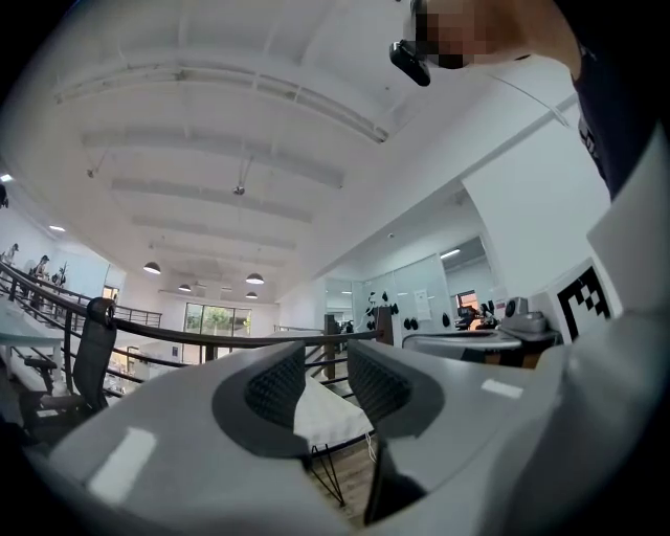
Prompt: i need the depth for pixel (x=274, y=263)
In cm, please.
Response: approx. 654.0 centimeters

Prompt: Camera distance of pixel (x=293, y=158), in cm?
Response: approx. 255.0 centimeters

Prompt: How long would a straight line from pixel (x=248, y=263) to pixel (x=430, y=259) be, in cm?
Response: approx. 646.7 centimeters

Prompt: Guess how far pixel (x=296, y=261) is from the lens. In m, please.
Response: approx. 5.441 meters

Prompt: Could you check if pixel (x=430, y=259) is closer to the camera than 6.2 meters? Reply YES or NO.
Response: YES

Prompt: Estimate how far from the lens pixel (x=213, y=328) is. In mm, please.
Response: approx. 5989 millimeters

